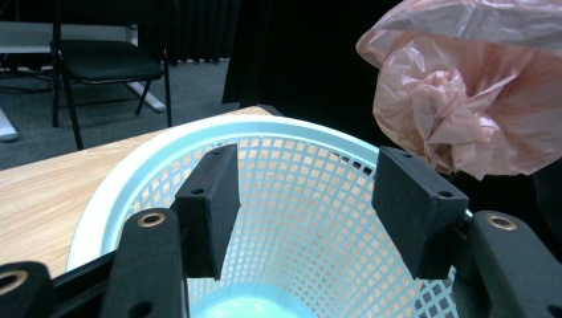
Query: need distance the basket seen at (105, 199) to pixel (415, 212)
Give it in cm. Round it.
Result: roughly 14 cm
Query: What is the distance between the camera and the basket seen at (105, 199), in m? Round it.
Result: 0.14 m.
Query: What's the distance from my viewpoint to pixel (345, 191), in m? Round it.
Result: The camera is 0.26 m from pixel (345, 191).
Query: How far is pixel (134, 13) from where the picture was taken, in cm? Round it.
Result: It's about 111 cm away.
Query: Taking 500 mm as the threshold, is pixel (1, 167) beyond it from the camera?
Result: yes
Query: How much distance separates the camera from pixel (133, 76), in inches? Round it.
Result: Looks like 49 in.
